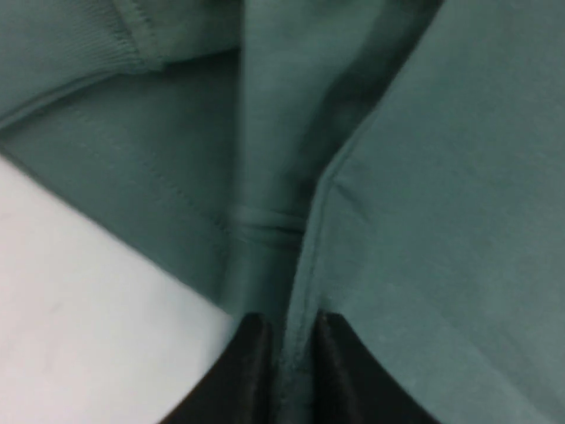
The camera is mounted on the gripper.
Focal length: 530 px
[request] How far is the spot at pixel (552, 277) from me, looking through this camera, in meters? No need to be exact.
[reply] 0.15
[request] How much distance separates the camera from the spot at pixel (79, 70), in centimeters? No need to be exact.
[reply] 13
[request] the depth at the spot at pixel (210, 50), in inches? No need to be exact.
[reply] 5
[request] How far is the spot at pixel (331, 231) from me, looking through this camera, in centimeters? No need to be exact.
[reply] 14
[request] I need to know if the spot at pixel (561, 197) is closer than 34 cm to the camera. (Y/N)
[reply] Y
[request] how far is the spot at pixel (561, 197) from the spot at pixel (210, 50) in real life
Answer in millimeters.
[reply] 100
